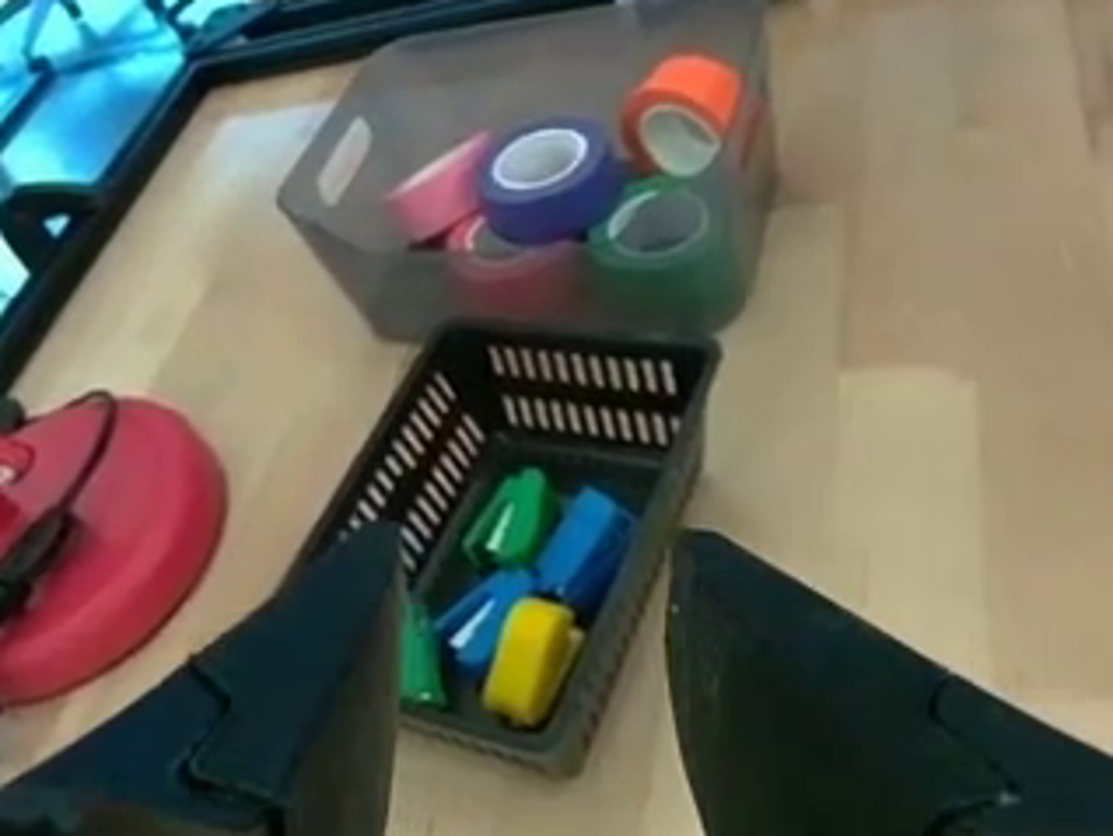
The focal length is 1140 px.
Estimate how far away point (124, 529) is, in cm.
46.3
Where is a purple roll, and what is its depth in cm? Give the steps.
Position in the image: (547, 187)
Edges: (481, 181), (624, 181)
Size in the image = 624 - 481 = 143 px
Real size ≈ 6.2 cm
Distance from the camera = focal length * real size / size in the image = 1140 * 6.2 / 143 = 49.4 cm
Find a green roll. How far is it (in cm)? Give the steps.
Position in the image: (666, 260)
Edges: (593, 255), (736, 255)
Size in the image = 736 - 593 = 143 px
Real size ≈ 5.7 cm
Distance from the camera = focal length * real size / size in the image = 1140 * 5.7 / 143 = 45.4 cm
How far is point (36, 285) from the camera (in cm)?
66.4
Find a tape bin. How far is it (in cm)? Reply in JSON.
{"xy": [495, 75], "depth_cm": 56.3}
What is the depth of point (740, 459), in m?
0.41
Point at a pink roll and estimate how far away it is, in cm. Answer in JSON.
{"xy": [432, 204], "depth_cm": 52.8}
